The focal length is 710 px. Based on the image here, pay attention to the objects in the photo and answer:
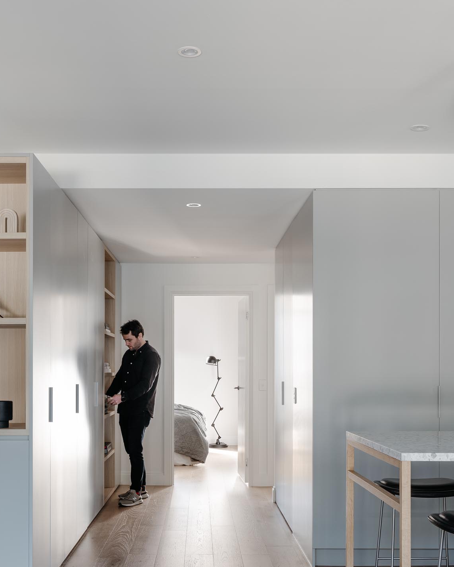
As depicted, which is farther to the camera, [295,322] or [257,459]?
[257,459]

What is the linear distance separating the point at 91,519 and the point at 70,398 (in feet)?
4.41

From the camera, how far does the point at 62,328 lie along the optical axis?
437 cm

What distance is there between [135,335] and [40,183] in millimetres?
2751

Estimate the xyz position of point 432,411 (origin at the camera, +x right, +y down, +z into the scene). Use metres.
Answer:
(1.24, 0.77, 4.16)

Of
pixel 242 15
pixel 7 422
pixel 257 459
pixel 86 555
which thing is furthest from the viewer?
pixel 257 459

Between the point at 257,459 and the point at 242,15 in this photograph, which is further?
the point at 257,459

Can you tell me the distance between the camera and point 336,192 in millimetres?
4338

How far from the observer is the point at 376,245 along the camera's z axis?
14.1 ft

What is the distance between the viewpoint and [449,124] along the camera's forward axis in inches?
151

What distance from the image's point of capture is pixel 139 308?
7.24m

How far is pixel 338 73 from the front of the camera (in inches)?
126

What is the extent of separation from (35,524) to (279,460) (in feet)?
8.80

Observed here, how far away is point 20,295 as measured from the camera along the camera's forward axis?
4.17 meters

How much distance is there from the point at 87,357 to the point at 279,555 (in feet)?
6.61

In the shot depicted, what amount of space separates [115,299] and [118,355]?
66 centimetres

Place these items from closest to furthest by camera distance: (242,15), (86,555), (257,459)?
1. (242,15)
2. (86,555)
3. (257,459)

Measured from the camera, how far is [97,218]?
5235 millimetres

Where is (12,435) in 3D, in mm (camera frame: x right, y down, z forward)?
(-1078, 770, 3615)

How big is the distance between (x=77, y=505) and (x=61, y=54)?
9.91 feet

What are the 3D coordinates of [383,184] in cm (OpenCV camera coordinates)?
(97, -62, 441)

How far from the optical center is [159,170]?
14.7ft

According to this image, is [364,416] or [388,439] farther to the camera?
[364,416]
